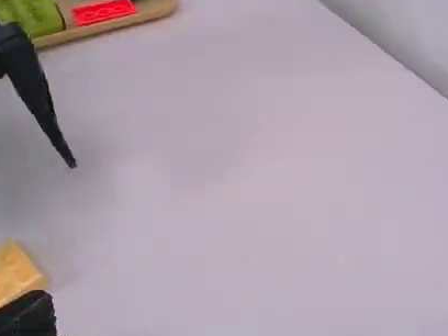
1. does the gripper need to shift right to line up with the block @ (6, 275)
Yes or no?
no
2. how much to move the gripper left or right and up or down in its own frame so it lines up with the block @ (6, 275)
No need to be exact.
6 in left; 4 in down
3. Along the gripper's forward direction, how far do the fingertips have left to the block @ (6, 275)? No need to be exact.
5 in
